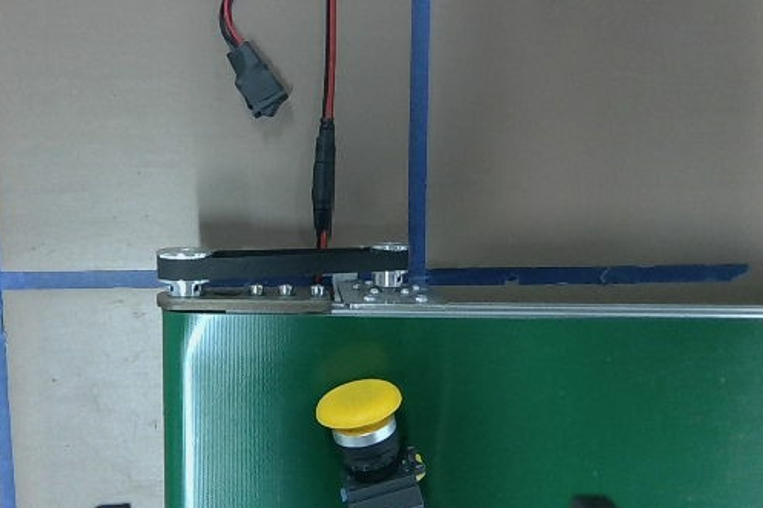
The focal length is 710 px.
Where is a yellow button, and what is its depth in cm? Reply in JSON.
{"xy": [358, 407], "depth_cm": 32.4}
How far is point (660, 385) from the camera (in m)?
0.332
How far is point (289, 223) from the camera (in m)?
0.394
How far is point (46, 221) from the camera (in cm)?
39.4
